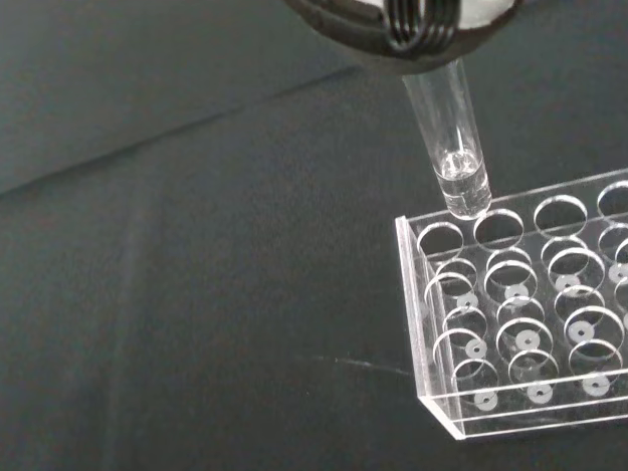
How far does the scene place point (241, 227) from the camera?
1.317ft

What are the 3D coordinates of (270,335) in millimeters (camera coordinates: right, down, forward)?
(-25, 58, 354)

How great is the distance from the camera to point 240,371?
13.79 inches

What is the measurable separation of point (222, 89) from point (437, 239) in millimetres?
225

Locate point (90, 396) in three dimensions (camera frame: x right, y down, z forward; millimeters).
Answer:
(-138, 99, 383)

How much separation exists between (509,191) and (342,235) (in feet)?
0.323

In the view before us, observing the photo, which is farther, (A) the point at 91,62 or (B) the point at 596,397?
(A) the point at 91,62

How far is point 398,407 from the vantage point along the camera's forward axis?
30.6 centimetres

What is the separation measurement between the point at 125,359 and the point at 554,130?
0.290 m

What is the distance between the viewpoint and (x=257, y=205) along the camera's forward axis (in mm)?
405

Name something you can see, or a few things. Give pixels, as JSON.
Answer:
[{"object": "clear test tube", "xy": [451, 140]}, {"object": "clear plastic rack", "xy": [543, 311]}]

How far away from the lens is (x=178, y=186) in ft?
1.453

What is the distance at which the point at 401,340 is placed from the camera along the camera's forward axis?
1.055ft

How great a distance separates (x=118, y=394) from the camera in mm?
376

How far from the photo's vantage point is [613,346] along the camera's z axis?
0.916 ft

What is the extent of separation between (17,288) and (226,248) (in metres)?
0.174

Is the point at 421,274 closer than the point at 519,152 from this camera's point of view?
Yes

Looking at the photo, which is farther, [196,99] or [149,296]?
[196,99]
